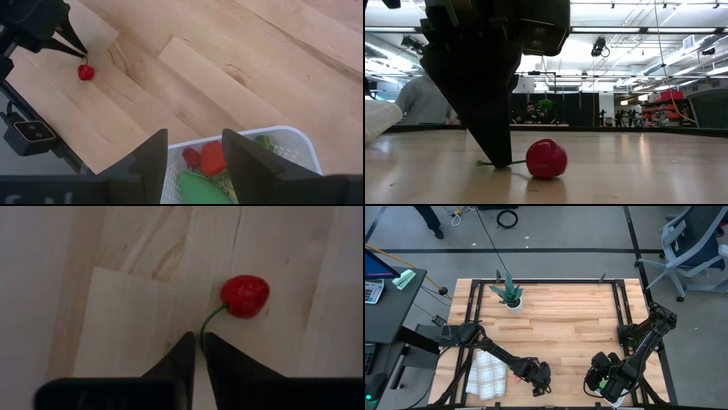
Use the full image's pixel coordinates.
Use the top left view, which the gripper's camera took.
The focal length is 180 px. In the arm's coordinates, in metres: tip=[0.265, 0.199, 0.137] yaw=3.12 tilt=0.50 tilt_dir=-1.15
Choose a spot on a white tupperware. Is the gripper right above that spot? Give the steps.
White tupperware: pixel (295, 142)
Spot straight below the gripper: (211, 125)
Error right in the image: about 0.078 m
Error up in the image: about -0.012 m
Image right, in the arm's axes = (cos(yaw), sin(yaw)) = (cos(3.12), sin(3.12)) = (-1.000, 0.022)
Image up, in the arm's axes = (-sin(yaw), cos(yaw)) = (-0.022, -1.000)
Move = error right * image right + error up * image up = 0.078 * (-1.000, 0.022) + (-0.012) * (-0.022, -1.000) = (-0.078, 0.014) m
Goal = tip + move = (0.265, 0.199) + (-0.078, 0.014) = (0.187, 0.213) m
Length of the move = sqrt((-0.078)^2 + 0.014^2) = 0.079 m
Lined up (within 0.02 m)? 0.079 >= 0.02, so no
